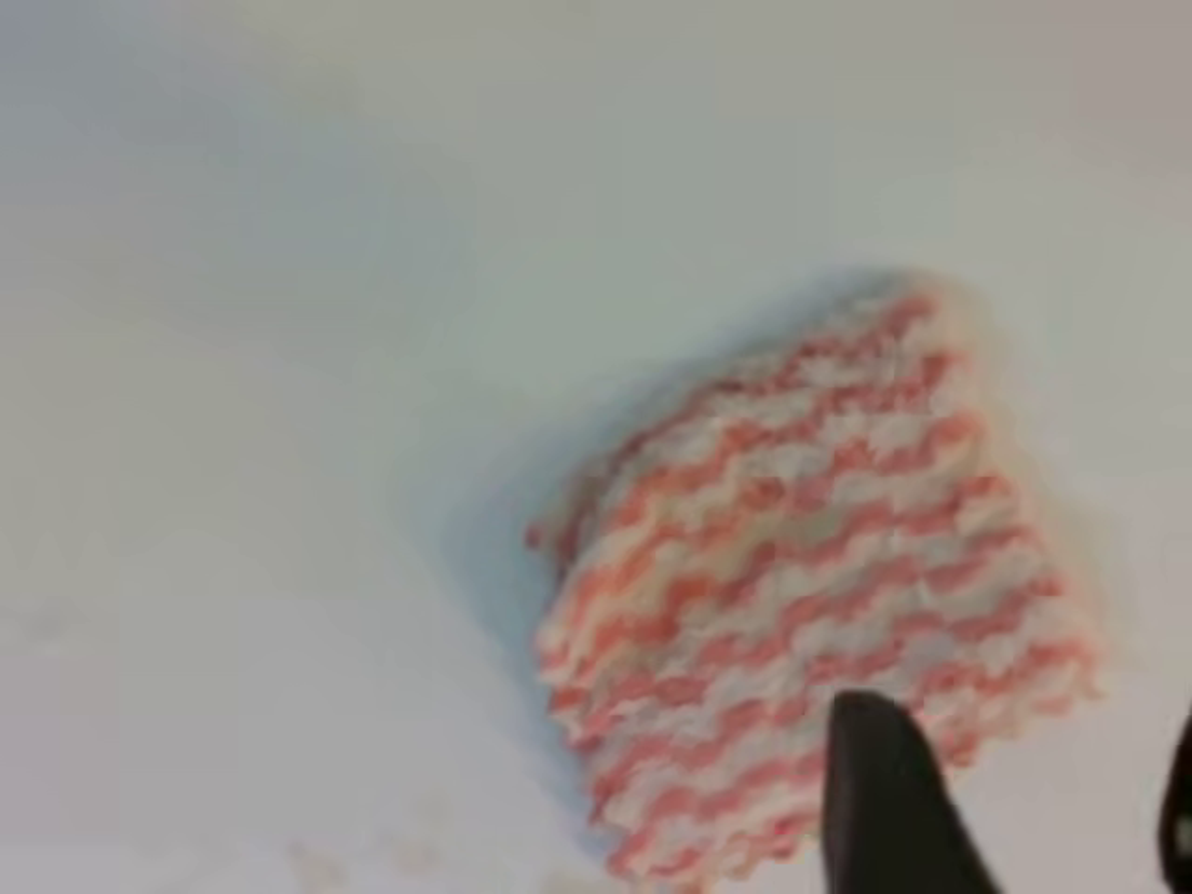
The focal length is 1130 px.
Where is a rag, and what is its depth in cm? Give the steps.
Position in the image: (822, 596)
Opposite edges: (552, 713), (1019, 479)
Apparent size = √((1019 − 552)² + (713 − 479)²) = 522 px
Physical size ≈ 11.5 cm
Distance from the camera = focal length × physical size ÷ apparent size = 1130 × 11.5 ÷ 522 = 24.9 cm
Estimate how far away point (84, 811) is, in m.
0.279
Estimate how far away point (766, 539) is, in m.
0.249
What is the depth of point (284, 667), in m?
0.273
